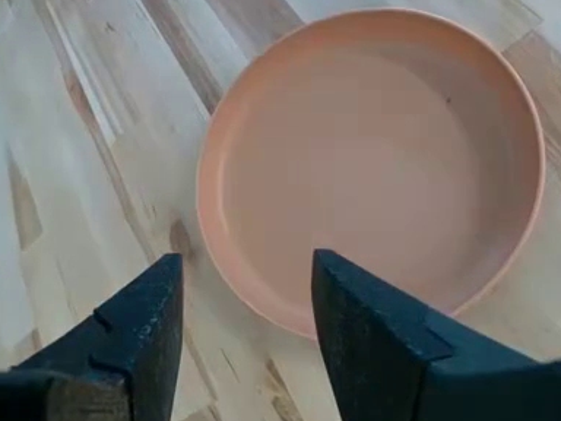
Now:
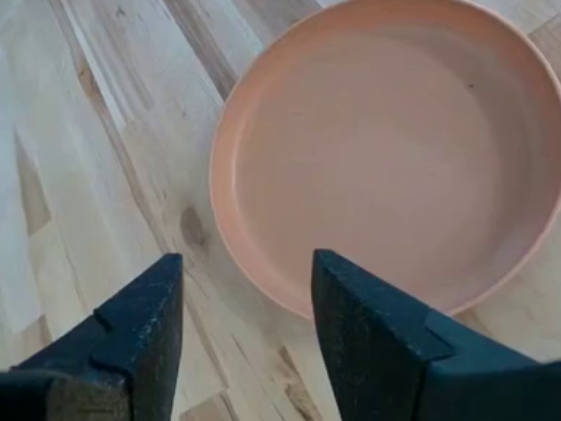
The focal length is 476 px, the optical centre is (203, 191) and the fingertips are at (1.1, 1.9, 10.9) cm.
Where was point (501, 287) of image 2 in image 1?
[481, 299]
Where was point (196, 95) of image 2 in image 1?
[183, 109]
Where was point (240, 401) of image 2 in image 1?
[228, 413]
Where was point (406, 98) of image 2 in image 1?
[387, 112]
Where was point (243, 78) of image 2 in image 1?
[229, 91]
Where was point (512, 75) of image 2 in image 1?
[487, 90]
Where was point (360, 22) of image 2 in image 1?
[342, 38]
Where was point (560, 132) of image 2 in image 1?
[533, 145]
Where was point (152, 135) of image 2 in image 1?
[141, 148]
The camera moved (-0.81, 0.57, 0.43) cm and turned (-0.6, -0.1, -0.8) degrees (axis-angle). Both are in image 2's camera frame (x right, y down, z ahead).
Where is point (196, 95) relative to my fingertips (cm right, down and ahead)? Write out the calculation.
In image 1: (183, 109)
Lens distortion: small
With the camera's turn undone = (183, 109) rotated by (0.6, 0.1, 0.8) degrees = (185, 104)
Parallax in x = 185 - 196 = -11 px
Pixels from centre = 185 - 203 = -18 px
Depth = (focal length * move right - pixels from centre * move ahead) / parallax = (476 * (-0.81) - (-18) * 0.43) / (-11) = (-385.56 - (-7.74)) / (-11) = -377.82 / (-11) = 34.3 cm
Right of the camera = (x - centre x) * depth / focal length = (196 - 203) * 34.3 / 476 = -0.5 cm
Down from the camera = (y - centre y) * depth / focal length = (95 - 191) * 34.3 / 476 = -6.9 cm
Offset = (right, down, depth) - fingertips = (-0.5, -6.9, 34.3) - (1.1, 1.9, 10.9) = (-1.6, -8.8, 23.4) cm
Would closing now pinch that exact spot? no
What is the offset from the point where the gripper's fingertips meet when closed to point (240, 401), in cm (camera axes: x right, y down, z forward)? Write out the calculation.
In image 1: (228, 413)
Lens distortion: small
With the camera's turn undone = (228, 413) rotated by (0.6, 0.1, 0.8) degrees = (226, 407)
Parallax in x = 226 - 240 = -14 px
Pixels from centre = 226 - 203 = 23 px
Depth = (focal length * move right - pixels from centre * move ahead) / parallax = (476 * (-0.81) - 23 * 0.43) / (-14) = (-385.56 - 9.89) / (-14) = -395.45 / (-14) = 28.2 cm
Right of the camera = (x - centre x) * depth / focal length = (240 - 203) * 28.2 / 476 = 2.2 cm
Down from the camera = (y - centre y) * depth / focal length = (401 - 191) * 28.2 / 476 = 12.4 cm
Offset = (right, down, depth) - fingertips = (2.2, 12.4, 28.2) - (1.1, 1.9, 10.9) = (1.1, 10.5, 17.3) cm
Would closing now pinch that exact spot? no
